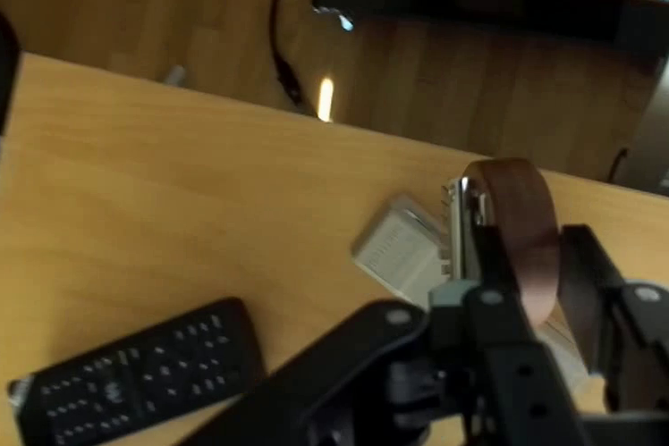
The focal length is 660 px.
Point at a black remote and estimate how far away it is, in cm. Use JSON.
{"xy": [175, 367], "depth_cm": 37.6}
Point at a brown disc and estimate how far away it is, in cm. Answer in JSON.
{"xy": [509, 182], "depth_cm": 18.2}
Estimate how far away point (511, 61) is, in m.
1.139
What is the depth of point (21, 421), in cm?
39.9
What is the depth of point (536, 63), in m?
1.127
